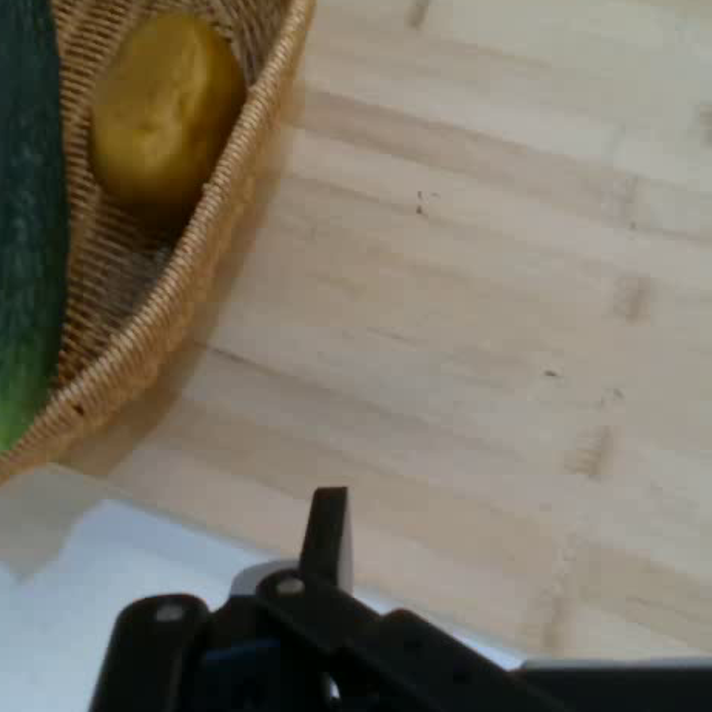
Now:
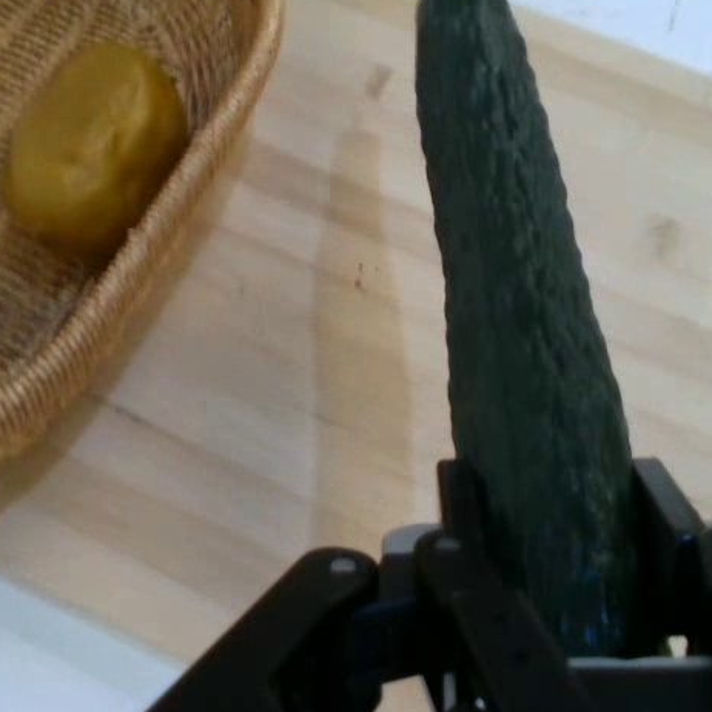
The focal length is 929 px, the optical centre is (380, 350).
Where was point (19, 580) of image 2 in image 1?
[154, 505]
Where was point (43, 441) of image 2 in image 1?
[158, 385]
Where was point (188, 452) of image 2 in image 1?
[284, 381]
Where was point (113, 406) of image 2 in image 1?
[213, 349]
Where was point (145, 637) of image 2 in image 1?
[267, 543]
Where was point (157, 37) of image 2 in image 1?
[209, 2]
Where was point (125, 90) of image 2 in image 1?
[184, 59]
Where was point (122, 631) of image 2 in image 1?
[247, 539]
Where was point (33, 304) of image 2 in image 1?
[133, 267]
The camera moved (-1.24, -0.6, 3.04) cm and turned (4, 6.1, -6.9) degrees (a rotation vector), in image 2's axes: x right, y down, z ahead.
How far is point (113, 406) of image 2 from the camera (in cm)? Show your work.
In image 1: (213, 349)
Lens distortion: small
Corrected for the turn = (213, 349) rotated by (-4, -6.1, 6.9) degrees = (106, 388)
Shift in y = 388 - 406 = -18 px
Pixels from centre = 388 - 350 = 38 px
Depth = (focal length · move down - pixels from centre · move ahead) / shift = (929 · (-0.6) - 38 · 3.04) / (-18) = (-557.4 - 115.52) / (-18) = -672.92 / (-18) = 37.4 cm
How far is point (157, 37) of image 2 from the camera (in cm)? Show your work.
In image 1: (209, 2)
Lens distortion: small
Corrected for the turn = (209, 2) rotated by (-4, -6.1, 6.9) degrees = (150, 43)
Shift in x = 150 - 157 = -7 px, too small to triangulate
Estimated depth ≈ 43.9 cm
